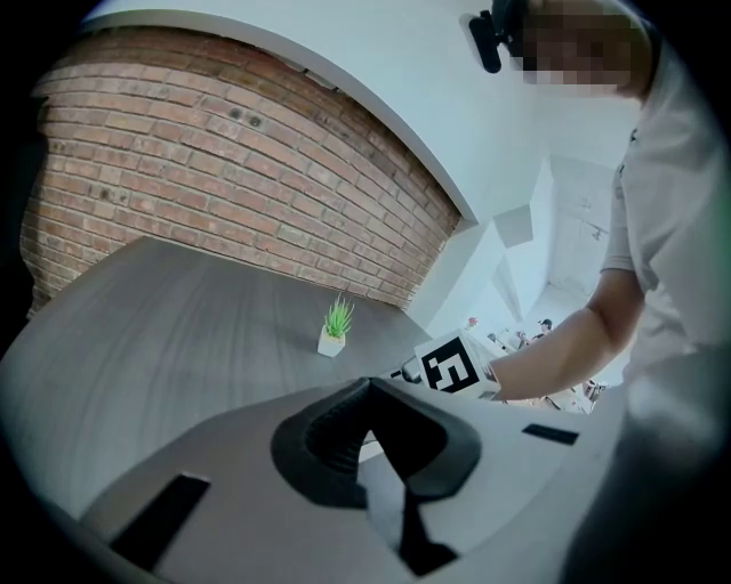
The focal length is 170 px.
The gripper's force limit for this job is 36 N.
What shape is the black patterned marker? The marker is square.
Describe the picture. A fisheye view shows a gripper above a table with a small potted plant, a brick wall behind it, and a person standing on the right.
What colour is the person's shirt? White
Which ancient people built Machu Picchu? The Inca built Machu Picchu.
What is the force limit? 36 N
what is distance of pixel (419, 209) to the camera approximately 78.9 cm
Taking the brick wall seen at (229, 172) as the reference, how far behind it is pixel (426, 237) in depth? approximately 51.9 cm
